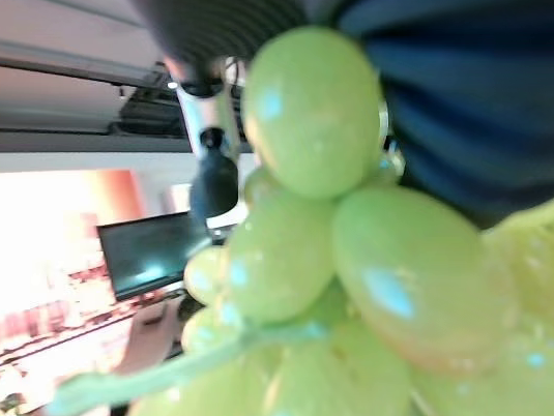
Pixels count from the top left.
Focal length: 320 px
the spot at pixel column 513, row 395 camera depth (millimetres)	47
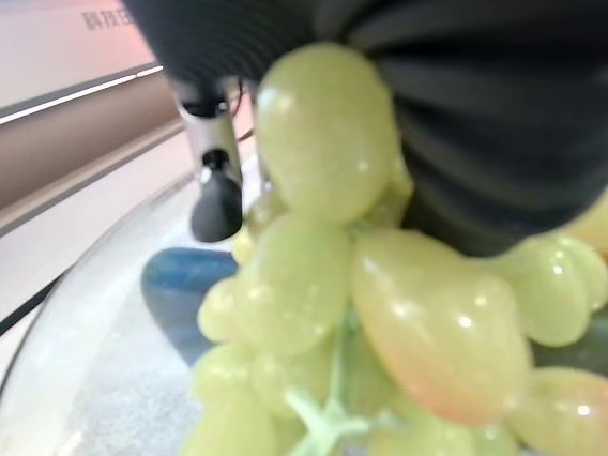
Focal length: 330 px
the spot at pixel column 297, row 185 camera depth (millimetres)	64
